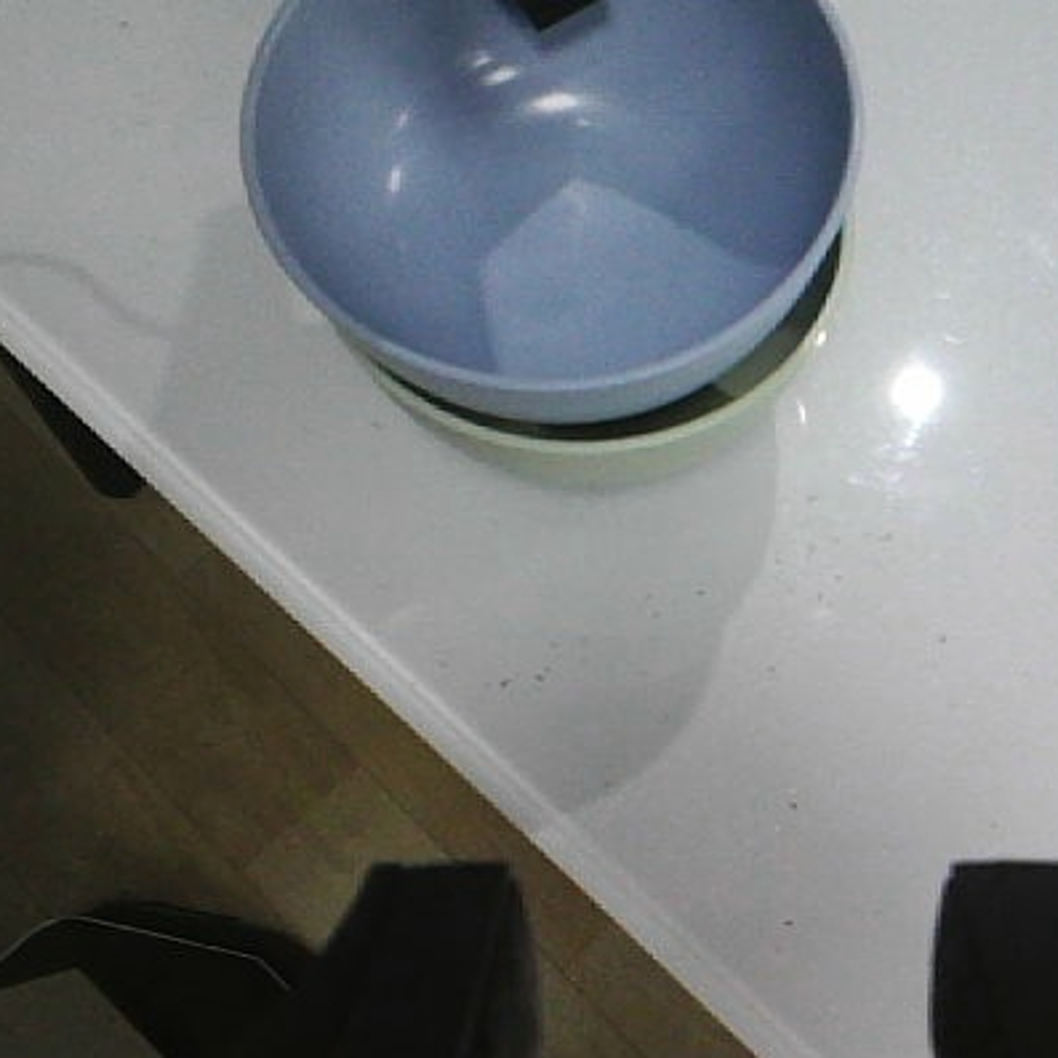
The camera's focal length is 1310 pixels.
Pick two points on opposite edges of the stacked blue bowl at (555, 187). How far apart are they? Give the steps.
True size ≈ 12.8 cm
Edge pixels: (257, 222), (846, 222)
Size in the image = 846 - 257 = 589 px
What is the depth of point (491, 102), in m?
0.350
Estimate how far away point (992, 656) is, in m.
0.351
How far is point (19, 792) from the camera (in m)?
1.115
